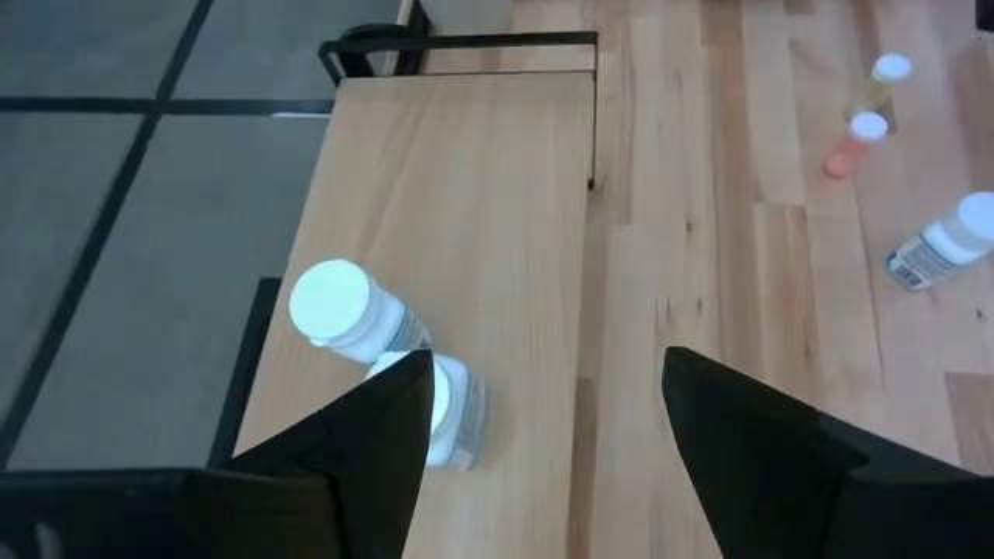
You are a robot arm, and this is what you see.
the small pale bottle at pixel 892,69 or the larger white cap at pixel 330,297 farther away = The small pale bottle.
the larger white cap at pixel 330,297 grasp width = 0.037 metres.
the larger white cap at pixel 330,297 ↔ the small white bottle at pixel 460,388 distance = 0.071 metres.
